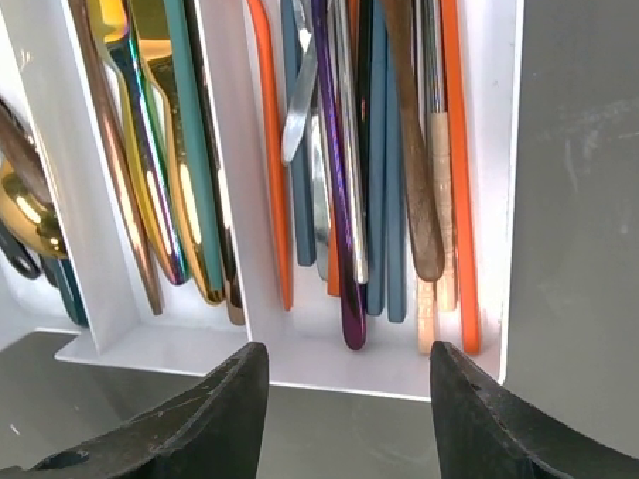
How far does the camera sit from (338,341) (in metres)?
0.250

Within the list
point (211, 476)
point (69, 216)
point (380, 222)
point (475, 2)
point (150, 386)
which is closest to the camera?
point (211, 476)

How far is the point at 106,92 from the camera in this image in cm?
24.4

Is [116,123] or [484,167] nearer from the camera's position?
[484,167]

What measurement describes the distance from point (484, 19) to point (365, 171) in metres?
0.067

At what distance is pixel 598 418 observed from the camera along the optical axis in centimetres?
22.9

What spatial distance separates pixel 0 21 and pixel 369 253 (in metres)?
0.161

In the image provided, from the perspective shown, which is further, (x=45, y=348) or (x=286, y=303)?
(x=45, y=348)

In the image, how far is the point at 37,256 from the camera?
0.287 m

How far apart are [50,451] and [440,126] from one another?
32.2 centimetres

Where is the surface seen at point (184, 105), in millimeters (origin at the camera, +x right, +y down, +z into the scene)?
(-53, -52, 226)

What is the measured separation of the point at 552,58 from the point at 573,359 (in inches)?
4.78

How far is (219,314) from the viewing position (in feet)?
0.879

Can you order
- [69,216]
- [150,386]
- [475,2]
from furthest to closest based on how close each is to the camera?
1. [150,386]
2. [69,216]
3. [475,2]

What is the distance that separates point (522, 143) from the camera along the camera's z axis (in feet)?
0.660

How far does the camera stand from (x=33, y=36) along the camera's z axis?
0.225 metres

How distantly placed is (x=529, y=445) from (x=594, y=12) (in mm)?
159

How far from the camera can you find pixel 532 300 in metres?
0.220

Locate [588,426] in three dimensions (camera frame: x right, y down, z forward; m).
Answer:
(0.120, 0.083, 0.232)

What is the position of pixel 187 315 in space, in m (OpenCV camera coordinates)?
(-0.064, 0.038, 0.274)

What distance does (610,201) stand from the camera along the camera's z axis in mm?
198

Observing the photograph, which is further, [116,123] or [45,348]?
[45,348]

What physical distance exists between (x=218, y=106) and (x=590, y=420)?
20.2 cm
